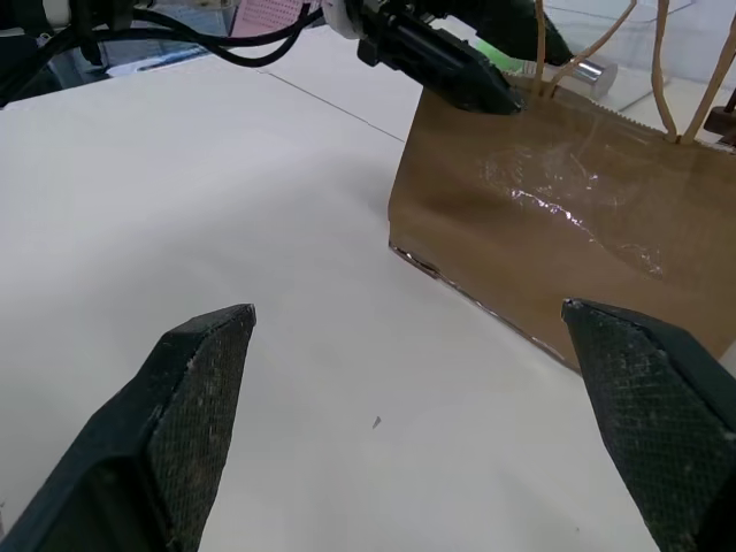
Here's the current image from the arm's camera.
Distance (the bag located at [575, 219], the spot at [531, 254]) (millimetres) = 29
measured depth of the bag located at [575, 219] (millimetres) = 232
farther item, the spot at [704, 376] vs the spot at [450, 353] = spot at [450, 353]
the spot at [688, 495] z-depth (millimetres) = 63
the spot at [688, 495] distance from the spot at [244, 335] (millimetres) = 80
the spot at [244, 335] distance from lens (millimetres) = 96
